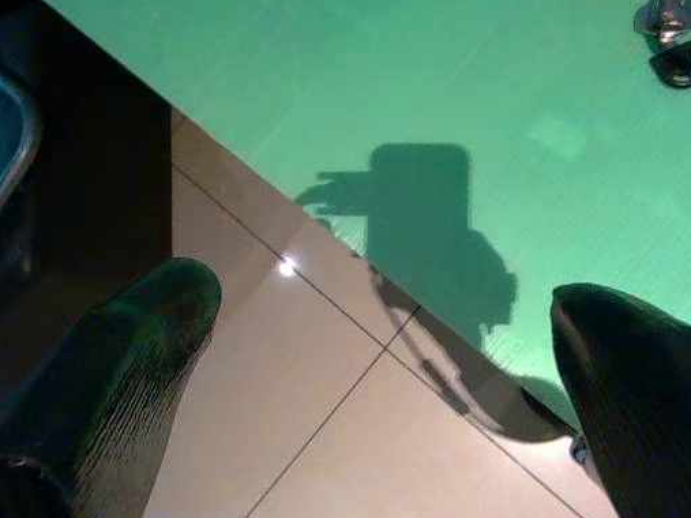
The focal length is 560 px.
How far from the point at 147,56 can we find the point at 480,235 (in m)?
0.221

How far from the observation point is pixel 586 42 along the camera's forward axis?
26.2 centimetres

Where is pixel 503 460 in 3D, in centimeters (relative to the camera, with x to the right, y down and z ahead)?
(21.4, 27.3, 74.3)

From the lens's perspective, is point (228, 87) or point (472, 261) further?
point (228, 87)

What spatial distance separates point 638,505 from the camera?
7.6cm

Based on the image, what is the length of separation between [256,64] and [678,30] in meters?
0.209

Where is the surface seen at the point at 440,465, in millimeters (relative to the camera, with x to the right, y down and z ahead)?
(133, 289, 764)

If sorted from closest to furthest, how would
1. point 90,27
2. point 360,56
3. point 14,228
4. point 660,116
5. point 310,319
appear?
point 660,116 → point 360,56 → point 90,27 → point 14,228 → point 310,319

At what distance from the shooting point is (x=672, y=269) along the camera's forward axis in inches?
9.45

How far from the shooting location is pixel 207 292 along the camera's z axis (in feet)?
0.332

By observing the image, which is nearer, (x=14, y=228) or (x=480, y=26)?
(x=480, y=26)

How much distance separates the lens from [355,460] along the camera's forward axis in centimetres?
79.4

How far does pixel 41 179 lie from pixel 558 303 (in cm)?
66.0

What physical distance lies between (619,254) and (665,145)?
54 mm

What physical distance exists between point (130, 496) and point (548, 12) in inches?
11.04

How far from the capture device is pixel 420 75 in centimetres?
28.0

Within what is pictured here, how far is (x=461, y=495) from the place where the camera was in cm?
75.2

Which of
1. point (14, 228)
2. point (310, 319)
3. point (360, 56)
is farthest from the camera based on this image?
point (310, 319)

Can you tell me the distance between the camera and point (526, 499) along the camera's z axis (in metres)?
0.730

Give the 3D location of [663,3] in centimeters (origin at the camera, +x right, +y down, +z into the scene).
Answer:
(14.9, -12.0, 25.6)

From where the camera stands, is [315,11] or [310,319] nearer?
[315,11]

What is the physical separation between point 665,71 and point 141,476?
27.2 cm

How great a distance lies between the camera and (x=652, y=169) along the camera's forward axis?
24.8 cm
